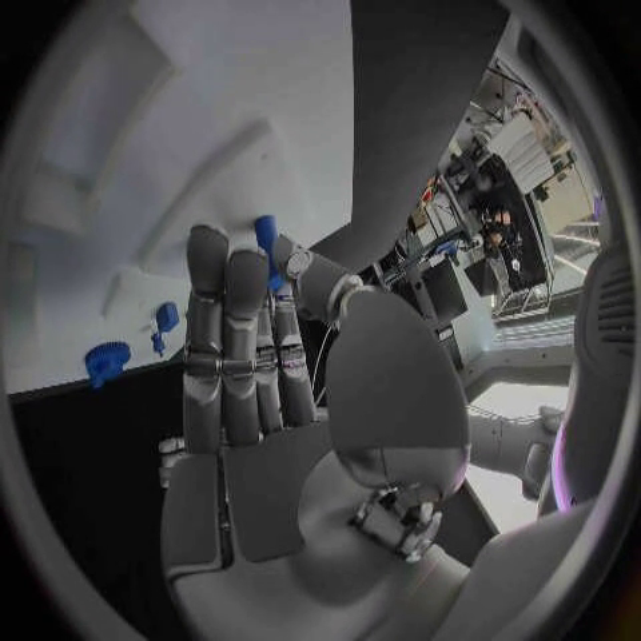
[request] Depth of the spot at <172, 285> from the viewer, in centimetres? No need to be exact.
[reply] around 13 cm
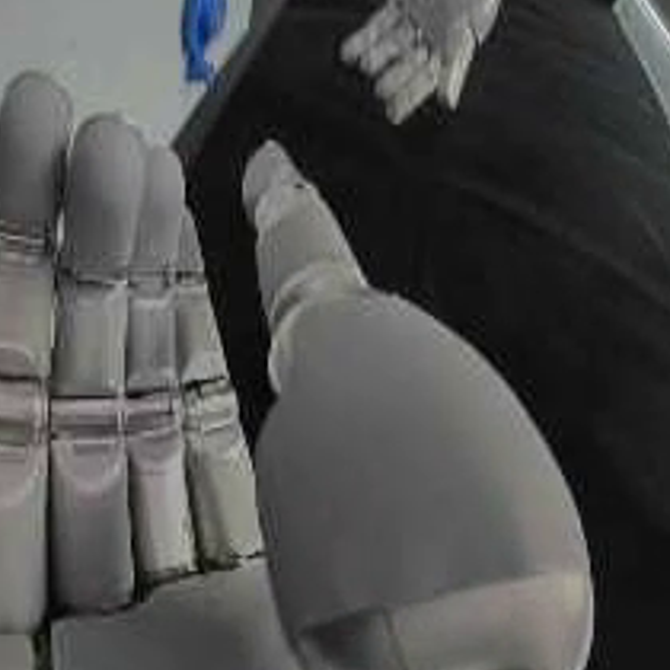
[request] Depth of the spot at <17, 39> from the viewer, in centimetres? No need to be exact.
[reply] around 13 cm
